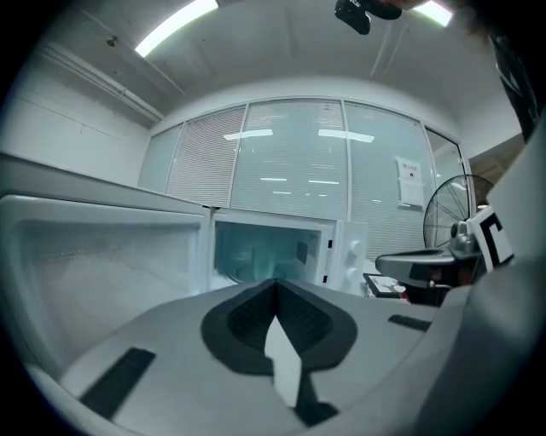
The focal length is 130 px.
The spot at pixel (195, 238) is how far from the camera? (in millimetres) -> 235
The spot at pixel (345, 147) is how far from the camera? (in millimetres) -> 959
Please give distance of the spot at pixel (316, 250) from the spot at pixel (332, 185). (in millimetres) -> 810
what is distance of the spot at pixel (159, 197) to the camera
(in millimetres) -> 130
